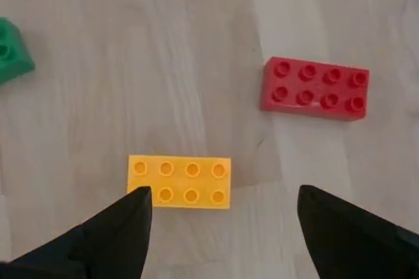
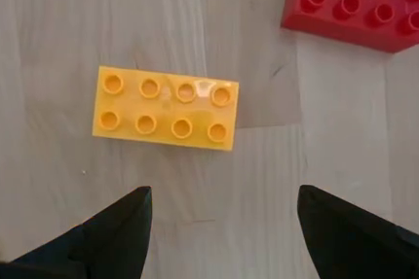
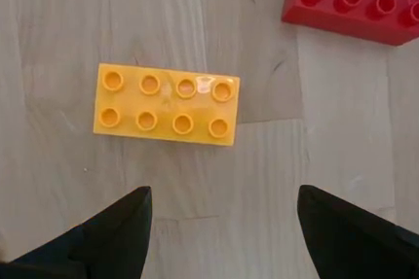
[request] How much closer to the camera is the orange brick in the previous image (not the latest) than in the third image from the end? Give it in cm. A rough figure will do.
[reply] 5 cm
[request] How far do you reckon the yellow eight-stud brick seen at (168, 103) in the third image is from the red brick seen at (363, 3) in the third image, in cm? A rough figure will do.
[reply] 10 cm
